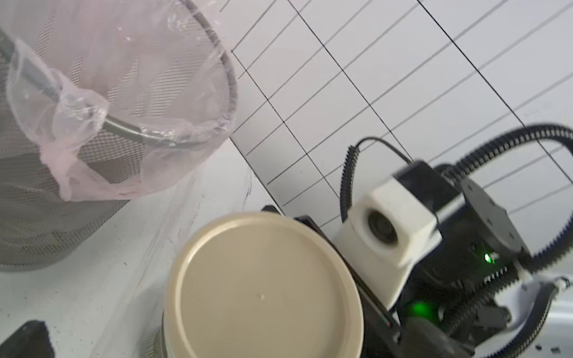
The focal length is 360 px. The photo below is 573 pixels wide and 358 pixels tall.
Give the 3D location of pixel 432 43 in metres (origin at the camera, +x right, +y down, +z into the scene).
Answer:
(0.240, -0.220, 0.652)

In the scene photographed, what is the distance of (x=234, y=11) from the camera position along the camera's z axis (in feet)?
2.463

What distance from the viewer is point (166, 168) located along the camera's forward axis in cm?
25.5

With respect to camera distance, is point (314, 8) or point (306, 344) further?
point (314, 8)

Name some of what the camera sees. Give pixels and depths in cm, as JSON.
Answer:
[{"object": "pink liner", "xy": [68, 128], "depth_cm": 18.3}]

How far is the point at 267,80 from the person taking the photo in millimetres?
777

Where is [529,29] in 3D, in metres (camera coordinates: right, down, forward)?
(0.356, -0.216, 0.603)

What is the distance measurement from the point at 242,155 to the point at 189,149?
60.7 centimetres

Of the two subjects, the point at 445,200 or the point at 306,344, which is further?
the point at 445,200

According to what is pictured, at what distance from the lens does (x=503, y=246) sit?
26.9 cm

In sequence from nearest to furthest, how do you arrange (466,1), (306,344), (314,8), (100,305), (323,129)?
(306,344) → (100,305) → (466,1) → (314,8) → (323,129)

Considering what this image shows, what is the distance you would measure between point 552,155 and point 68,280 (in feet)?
2.344

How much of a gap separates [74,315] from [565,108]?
0.726 meters

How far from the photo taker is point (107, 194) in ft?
0.801

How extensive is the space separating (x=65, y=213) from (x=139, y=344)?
20.5 centimetres

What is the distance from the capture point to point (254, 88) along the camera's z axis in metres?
0.794

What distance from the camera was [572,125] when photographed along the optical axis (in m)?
0.627

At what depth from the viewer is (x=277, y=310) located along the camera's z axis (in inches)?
6.10
